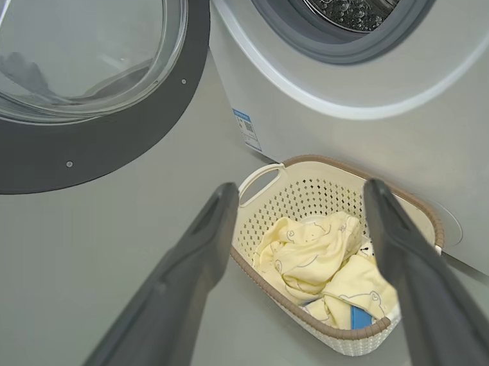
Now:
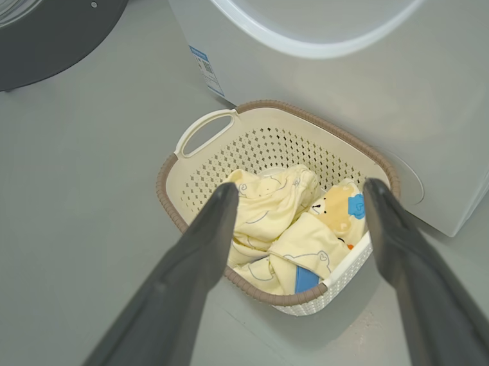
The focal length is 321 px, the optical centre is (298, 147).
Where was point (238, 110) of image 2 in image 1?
[285, 164]
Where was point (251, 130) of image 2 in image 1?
[295, 181]
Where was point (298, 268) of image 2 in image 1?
[352, 307]
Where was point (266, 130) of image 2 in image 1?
[308, 181]
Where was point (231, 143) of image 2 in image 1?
[278, 193]
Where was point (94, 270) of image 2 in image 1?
hidden
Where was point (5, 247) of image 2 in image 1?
[60, 296]
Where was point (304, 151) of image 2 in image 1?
[344, 199]
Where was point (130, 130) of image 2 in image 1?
[175, 184]
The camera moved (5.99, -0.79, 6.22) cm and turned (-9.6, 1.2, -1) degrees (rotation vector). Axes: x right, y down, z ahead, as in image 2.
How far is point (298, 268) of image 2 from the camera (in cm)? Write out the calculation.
In image 1: (352, 307)
Lens distortion: small
Corrected for the turn = (352, 307) rotated by (9.6, -1.2, 1) degrees = (340, 245)
Parallax in x = 340 - 298 = 42 px
Pixels from centre = 340 - 298 = 42 px
Depth = (focal length * move right - pixels from centre * move ahead) / parallax = (321 * 5.99 - 42 * 6.22) / 42 = (1922.79 - 261.24) / 42 = 1661.55 / 42 = 39.6 cm
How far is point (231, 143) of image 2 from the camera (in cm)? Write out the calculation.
In image 1: (278, 193)
Lens distortion: small
Corrected for the turn = (278, 193) rotated by (9.6, -1.2, 1) degrees = (271, 139)
Parallax in x = 271 - 231 = 40 px
Pixels from centre = 271 - 298 = -27 px
Depth = (focal length * move right - pixels from centre * move ahead) / parallax = (321 * 5.99 - (-27) * 6.22) / 40 = (1922.79 - (-167.94)) / 40 = 2090.73 / 40 = 52.3 cm
